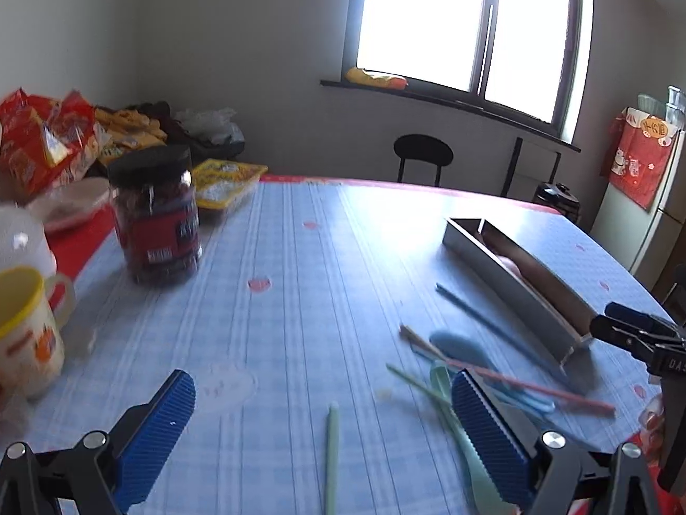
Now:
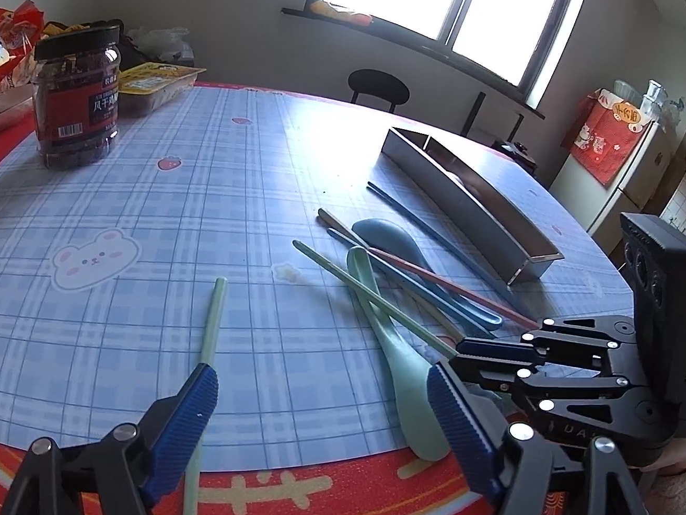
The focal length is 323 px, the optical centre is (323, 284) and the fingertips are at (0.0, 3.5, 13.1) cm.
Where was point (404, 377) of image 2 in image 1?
[478, 467]
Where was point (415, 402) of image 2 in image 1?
[485, 484]
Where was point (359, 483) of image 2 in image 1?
out of view
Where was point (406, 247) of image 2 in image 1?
[476, 353]
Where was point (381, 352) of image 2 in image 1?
[459, 449]
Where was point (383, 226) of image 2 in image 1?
[456, 337]
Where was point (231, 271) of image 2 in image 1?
[338, 395]
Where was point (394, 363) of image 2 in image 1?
[470, 457]
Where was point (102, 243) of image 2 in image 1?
[220, 375]
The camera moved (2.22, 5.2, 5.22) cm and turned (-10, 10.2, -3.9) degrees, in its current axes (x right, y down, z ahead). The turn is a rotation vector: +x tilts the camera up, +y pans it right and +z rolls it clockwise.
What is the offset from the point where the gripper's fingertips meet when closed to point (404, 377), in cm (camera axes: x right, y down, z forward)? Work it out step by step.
Same point in image 1: (478, 467)
Lens distortion: too large to triangulate
Depth by eye ≈ 17.0 cm
Right of the camera ≈ 4.5 cm
Down from the camera ≈ 5.2 cm
Offset = (right, down, depth) − fingertips = (4.5, 5.2, 17.0) − (0.0, 3.5, 13.1) = (4.5, 1.7, 3.9) cm
Between the fingers? no
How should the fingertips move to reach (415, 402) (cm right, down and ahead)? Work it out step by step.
Same point in image 1: (485, 484)
Lens distortion: too large to triangulate
Depth by eye ≈ 16.0 cm
Right of the camera ≈ 4.9 cm
Down from the camera ≈ 6.3 cm
Offset = (right, down, depth) − fingertips = (4.9, 6.3, 16.0) − (0.0, 3.5, 13.1) = (4.9, 2.8, 2.9) cm
Between the fingers? no
